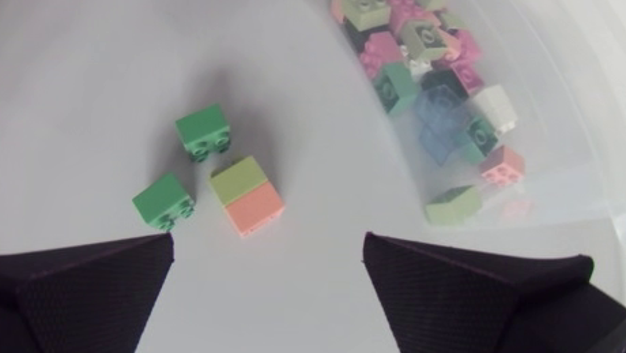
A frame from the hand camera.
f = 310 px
Estimate how far from the lens the spot at pixel (124, 77) is. In centimeters, please. Answer in JSON.

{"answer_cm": 21.2}

Measure the straight-line distance from the spot at pixel (472, 55) to the spot at pixel (513, 214). In centimeters, please. Answer in JSON.

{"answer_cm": 8.2}

What distance is the spot at pixel (366, 290) from the camera at? In centimeters, please. Answer in JSON.

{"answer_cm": 20.9}

How far is the spot at pixel (94, 183) from where the picture was taken? In centimeters, please. Answer in JSON.

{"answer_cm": 18.5}

Give the depth of the spot at pixel (472, 55) relative to the camera. In centimeters, please. Answer in JSON.

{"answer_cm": 13.1}

what is distance between the spot at pixel (346, 12) and the spot at pixel (94, 183)
In centimeters, please. Answer in JSON.

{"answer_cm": 24.9}

please estimate depth for the spot at pixel (340, 55)
In centimeters, please. Answer in JSON.

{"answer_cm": 26.1}

